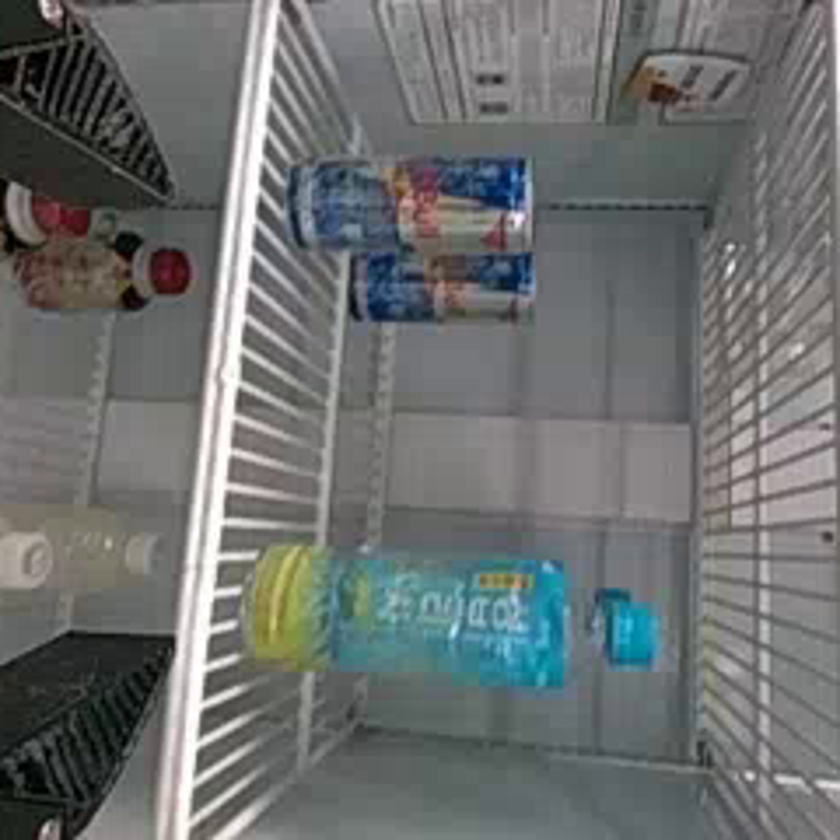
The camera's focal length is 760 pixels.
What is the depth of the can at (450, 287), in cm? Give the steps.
Physical span ≈ 12.7 cm
Edges: (351, 287), (533, 287)
Span in the image = 533 - 351 = 182 px
Depth = focal length × physical span / span in the image = 760 × 12.7 / 182 = 53.0 cm
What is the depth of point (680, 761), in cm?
59.7
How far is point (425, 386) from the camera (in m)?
0.706
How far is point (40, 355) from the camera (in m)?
0.683
